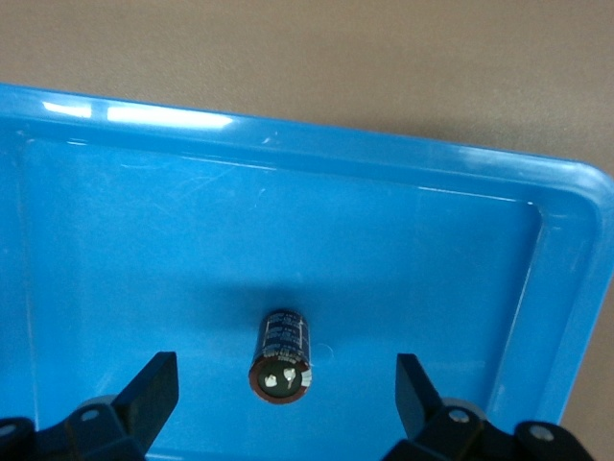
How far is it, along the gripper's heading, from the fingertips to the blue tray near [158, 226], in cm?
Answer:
Close to 5 cm.
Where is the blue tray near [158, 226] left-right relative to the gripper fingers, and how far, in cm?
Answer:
Roughly 7 cm left.
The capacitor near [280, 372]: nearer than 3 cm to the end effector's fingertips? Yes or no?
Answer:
Yes
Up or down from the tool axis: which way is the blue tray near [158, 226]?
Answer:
The gripper should go up.
